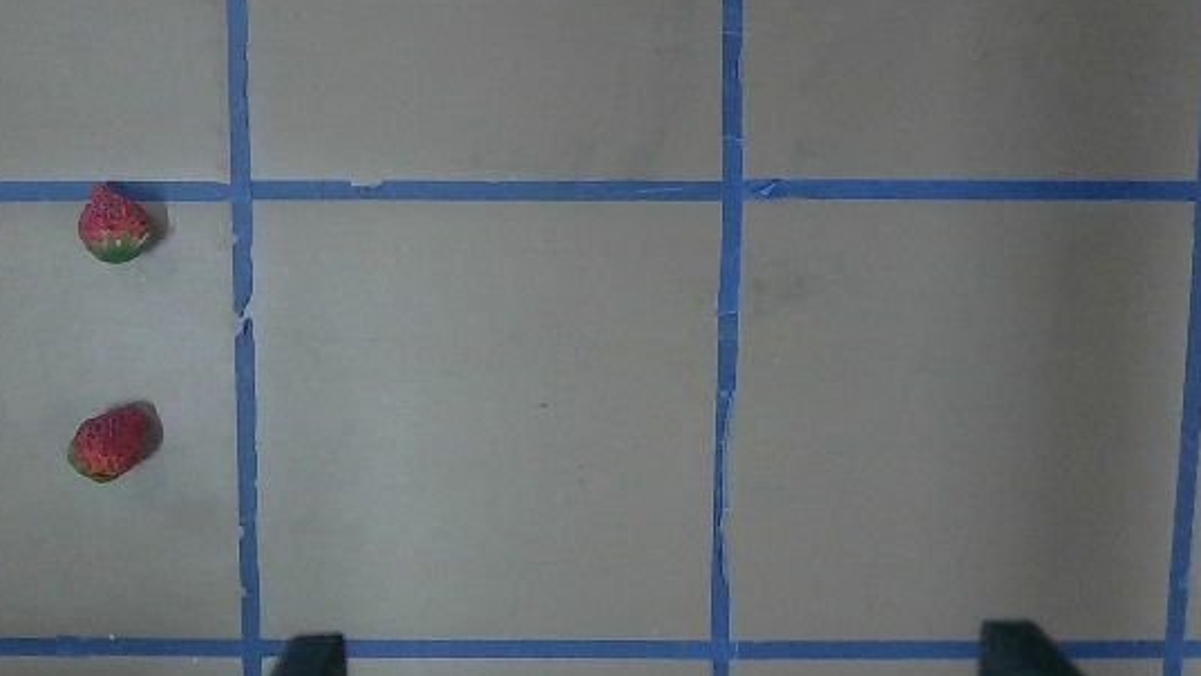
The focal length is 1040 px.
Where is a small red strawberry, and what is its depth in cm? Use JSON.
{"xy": [115, 229], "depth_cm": 49.5}
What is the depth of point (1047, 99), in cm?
51.2
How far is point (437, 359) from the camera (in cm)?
52.5
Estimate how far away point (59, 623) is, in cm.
53.9
